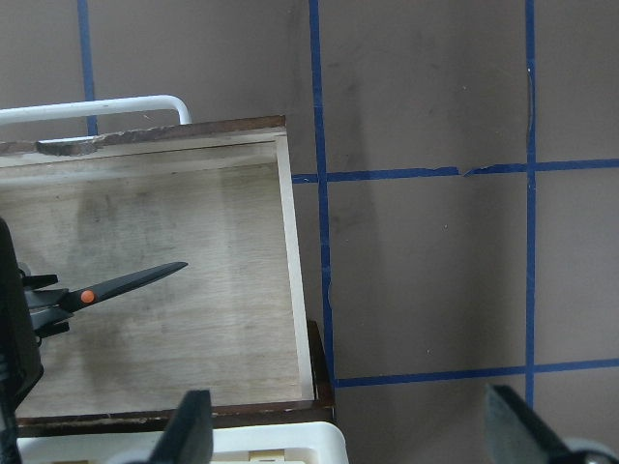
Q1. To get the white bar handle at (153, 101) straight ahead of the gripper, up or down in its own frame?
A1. Up.

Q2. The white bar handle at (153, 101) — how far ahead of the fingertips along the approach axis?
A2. Around 204 mm.

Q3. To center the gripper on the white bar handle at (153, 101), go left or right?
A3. Left.

